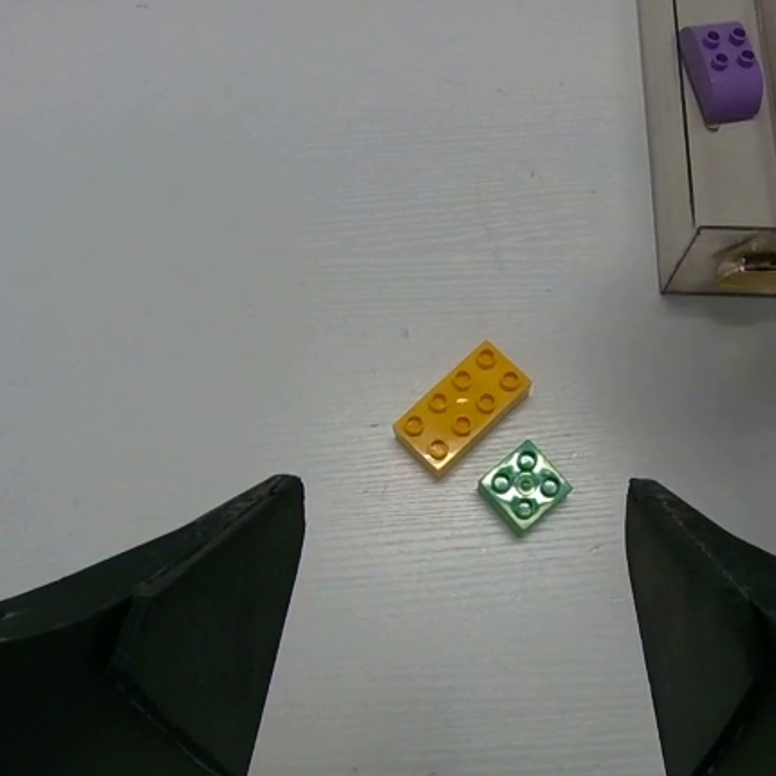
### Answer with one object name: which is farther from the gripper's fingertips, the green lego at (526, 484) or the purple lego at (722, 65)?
the purple lego

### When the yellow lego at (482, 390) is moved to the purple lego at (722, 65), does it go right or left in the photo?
right

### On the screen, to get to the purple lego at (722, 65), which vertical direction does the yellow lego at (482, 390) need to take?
up

